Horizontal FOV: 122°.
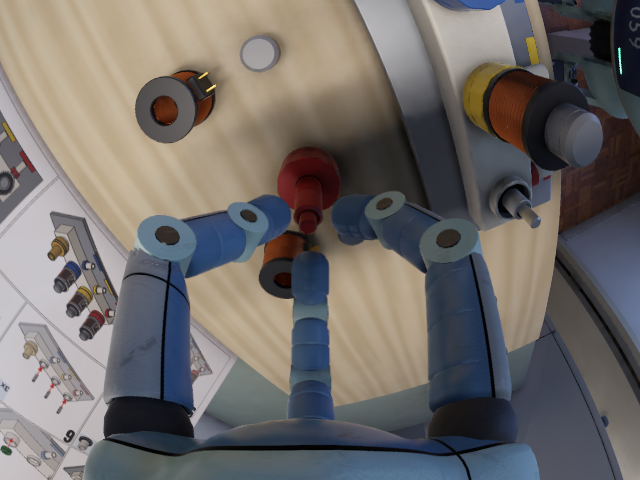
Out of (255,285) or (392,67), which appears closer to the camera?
(392,67)

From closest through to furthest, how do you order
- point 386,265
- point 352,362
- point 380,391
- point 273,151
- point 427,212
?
point 427,212
point 273,151
point 386,265
point 352,362
point 380,391

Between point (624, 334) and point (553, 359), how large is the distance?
94.0cm

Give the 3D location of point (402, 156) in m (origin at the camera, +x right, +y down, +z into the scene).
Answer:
(0.051, -0.052, 0.177)

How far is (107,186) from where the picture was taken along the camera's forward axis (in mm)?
180

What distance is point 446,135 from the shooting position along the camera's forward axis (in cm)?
15.8

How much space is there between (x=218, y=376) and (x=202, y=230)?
0.269 m

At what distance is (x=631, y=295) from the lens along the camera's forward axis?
0.876 m

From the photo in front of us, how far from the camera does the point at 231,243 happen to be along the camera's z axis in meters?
0.093

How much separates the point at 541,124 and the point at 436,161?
91 mm

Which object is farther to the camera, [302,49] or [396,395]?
[396,395]

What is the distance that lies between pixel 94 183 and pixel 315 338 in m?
0.193

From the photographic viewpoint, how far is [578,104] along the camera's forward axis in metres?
0.072

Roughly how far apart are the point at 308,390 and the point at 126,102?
19.0 centimetres

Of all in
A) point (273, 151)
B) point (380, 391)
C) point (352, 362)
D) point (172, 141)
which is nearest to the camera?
point (172, 141)

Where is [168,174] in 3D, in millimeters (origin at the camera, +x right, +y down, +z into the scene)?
(-100, -43, 179)

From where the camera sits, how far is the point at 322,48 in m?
0.138

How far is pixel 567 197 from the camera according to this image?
3.994 feet

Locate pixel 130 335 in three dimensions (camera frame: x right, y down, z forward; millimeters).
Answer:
(-39, 20, 51)

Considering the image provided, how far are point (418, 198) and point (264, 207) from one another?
4.79 inches

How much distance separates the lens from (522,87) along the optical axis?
82 mm

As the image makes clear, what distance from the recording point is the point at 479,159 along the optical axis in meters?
0.142

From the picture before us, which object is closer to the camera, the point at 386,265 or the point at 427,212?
the point at 427,212
